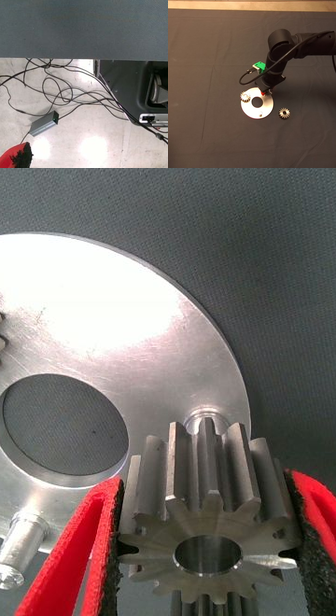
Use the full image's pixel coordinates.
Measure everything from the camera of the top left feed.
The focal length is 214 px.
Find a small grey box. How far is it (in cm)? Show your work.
Position in the image: (44, 125)
Endpoints: (28, 132), (58, 115)
Apparent size = √((58 − 28)² + (132 − 115)²) = 34 px
Real size ≈ 23.7 cm
Depth = focal length × real size / apparent size = 214 × 23.7 / 34 = 149.2 cm
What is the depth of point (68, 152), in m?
1.733
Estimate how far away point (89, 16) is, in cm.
18.6
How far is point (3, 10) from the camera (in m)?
0.181
